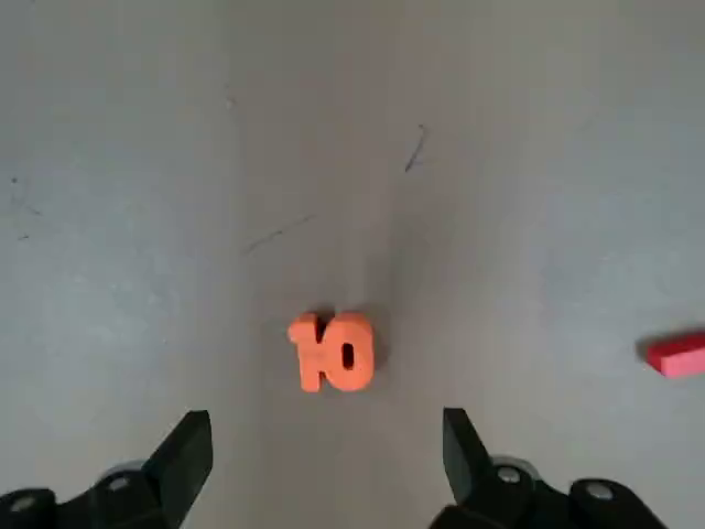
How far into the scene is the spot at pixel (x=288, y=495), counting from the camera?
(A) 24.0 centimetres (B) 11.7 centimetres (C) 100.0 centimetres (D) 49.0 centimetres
(A)
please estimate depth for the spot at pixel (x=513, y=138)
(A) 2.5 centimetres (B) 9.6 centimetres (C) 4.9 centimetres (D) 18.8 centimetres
(D)
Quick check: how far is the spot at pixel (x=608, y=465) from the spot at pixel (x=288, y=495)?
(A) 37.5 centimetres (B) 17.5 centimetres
(B)
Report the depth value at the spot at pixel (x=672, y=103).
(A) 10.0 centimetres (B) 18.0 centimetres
(B)
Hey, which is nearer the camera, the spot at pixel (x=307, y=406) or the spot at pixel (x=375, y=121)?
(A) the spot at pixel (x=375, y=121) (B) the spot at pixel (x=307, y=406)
(A)
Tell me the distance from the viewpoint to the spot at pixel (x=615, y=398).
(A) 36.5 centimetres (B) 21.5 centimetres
(B)
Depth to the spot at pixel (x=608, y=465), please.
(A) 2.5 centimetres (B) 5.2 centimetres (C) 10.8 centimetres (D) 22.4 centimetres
(D)
